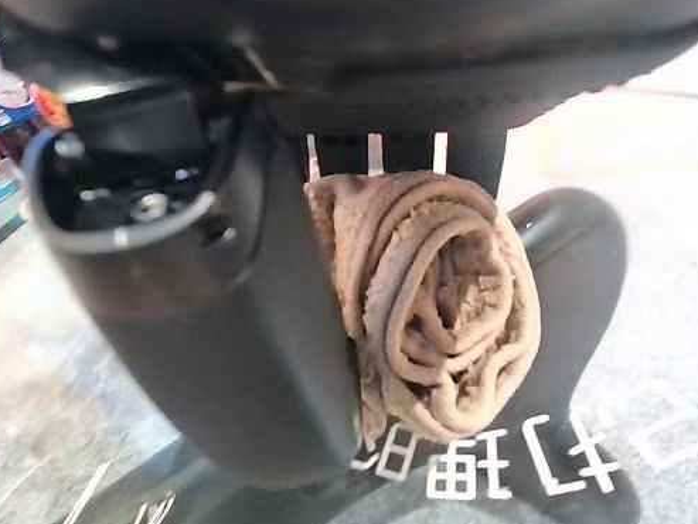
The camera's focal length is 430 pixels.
How far back from the lens is the spot at [363, 208]? The camera is separated from the spot at [363, 208] by 4 inches.
How far away from the viewer does the spot at [531, 29] sit? The spot at [531, 29] has a depth from the camera of 2 inches.
For this image, determine the depth of the spot at [419, 200]. The estimated depth of the spot at [419, 200] from the camera is 3 inches.
how about the spot at [74, 164], is it farther than 3.5 inches from the camera
Yes or no? No.
Distance of the spot at [249, 37] from camera < 0.95 inches? Yes or no? No.
closest to cam between the spot at [341, 259] and the spot at [139, 155]? The nearer to the camera, of the spot at [341, 259] and the spot at [139, 155], is the spot at [139, 155].
